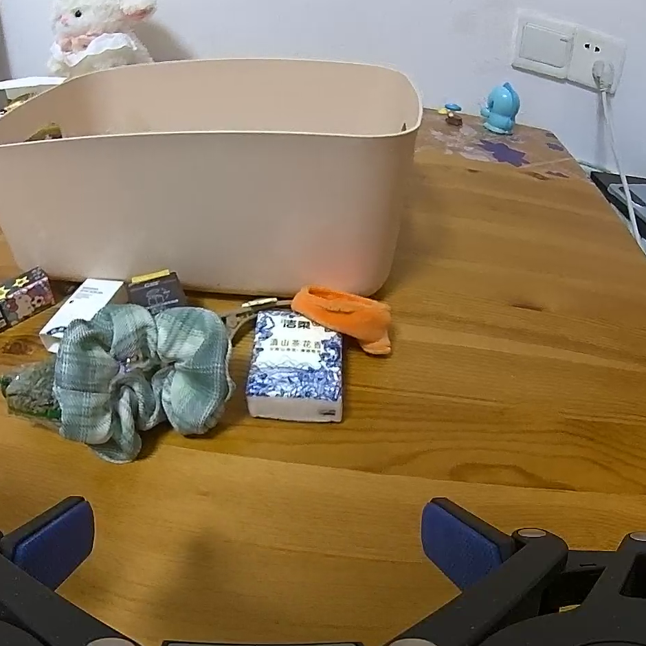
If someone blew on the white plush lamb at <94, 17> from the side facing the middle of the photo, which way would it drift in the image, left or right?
left
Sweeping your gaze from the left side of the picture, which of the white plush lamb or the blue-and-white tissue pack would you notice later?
the blue-and-white tissue pack
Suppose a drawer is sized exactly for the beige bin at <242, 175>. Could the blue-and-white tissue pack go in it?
yes
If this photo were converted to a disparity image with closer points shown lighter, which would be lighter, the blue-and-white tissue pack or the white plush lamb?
the blue-and-white tissue pack
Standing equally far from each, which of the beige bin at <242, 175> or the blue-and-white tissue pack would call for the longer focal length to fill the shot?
the blue-and-white tissue pack
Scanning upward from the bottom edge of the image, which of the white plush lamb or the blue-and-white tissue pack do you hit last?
the white plush lamb
